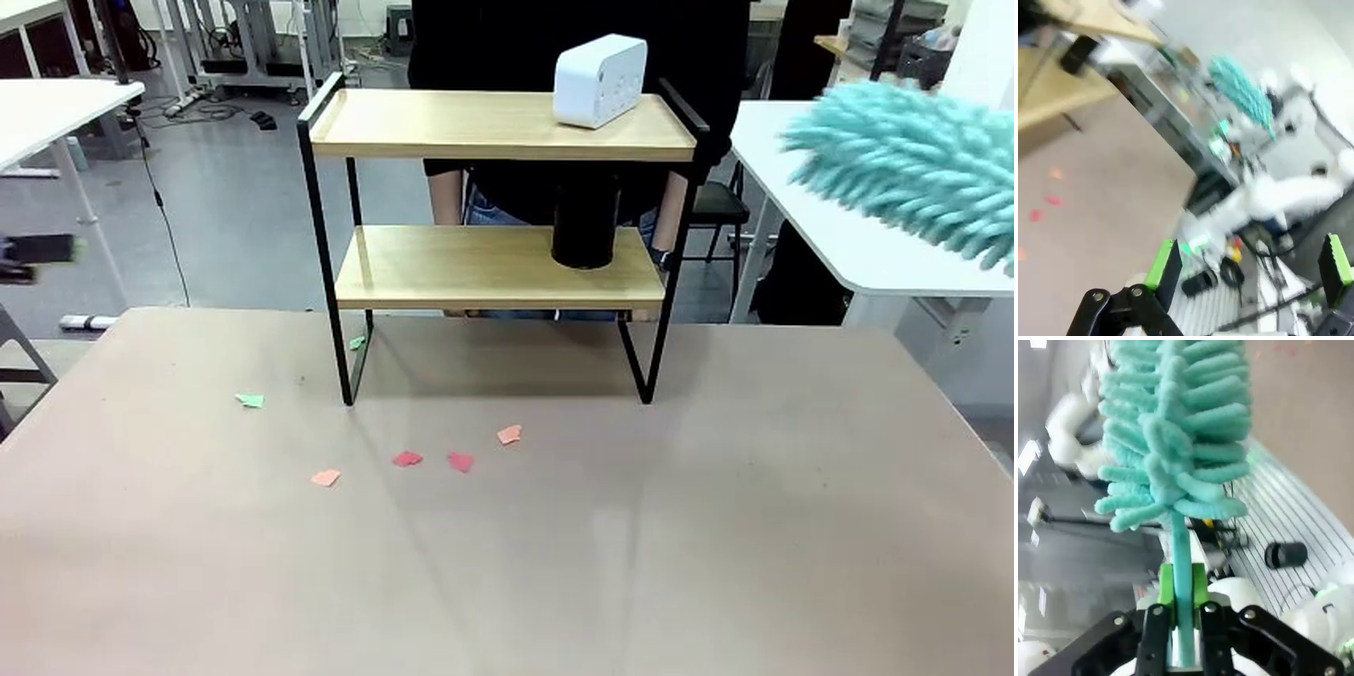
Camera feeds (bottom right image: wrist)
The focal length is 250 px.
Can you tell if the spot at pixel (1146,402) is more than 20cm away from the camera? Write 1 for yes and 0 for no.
0

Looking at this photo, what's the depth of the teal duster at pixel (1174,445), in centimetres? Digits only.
11

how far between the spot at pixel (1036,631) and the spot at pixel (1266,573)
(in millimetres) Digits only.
2413

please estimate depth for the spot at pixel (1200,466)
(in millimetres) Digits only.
119

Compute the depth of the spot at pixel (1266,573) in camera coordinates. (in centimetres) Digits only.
78

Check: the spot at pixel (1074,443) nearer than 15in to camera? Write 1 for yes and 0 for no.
0

